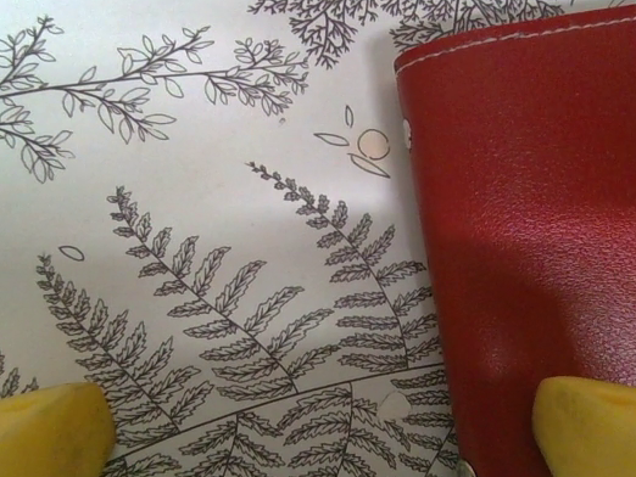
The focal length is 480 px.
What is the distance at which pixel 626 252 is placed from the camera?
92 millimetres

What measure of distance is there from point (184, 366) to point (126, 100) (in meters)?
0.058

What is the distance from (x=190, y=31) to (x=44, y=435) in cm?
8.3

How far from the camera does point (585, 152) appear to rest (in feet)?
0.301

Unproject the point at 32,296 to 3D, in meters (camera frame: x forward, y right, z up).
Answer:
(0.096, -0.057, -0.012)

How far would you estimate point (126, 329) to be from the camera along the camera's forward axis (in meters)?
0.097

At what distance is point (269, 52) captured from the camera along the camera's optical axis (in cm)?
10.6

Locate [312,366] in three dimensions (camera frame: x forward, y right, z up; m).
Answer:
(0.102, -0.001, -0.027)

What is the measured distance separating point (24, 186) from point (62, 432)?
0.163ft

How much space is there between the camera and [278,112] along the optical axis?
0.105 metres

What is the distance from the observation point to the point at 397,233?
0.107 metres

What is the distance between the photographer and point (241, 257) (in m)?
0.102

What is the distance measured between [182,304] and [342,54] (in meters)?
0.067

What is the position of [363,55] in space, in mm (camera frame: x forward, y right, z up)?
(109, 11, 43)

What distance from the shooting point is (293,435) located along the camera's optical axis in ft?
0.329

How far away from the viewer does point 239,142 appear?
0.340 ft

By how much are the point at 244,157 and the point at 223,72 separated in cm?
2.0

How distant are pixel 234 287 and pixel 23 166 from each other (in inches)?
1.96
